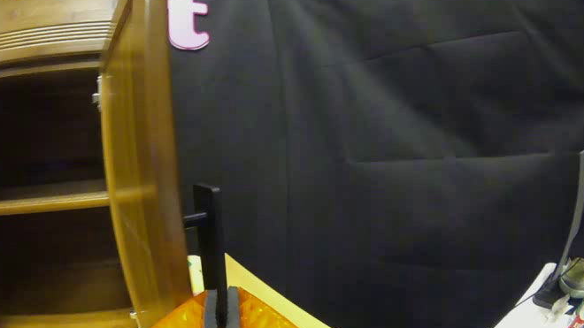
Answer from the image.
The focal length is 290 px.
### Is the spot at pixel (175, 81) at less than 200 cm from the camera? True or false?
true

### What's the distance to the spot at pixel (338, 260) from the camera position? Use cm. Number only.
101.7

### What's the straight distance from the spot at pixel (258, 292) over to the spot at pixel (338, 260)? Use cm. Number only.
39.0

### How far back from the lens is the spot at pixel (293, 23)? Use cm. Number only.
112.1

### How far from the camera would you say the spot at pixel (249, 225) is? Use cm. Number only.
112.9

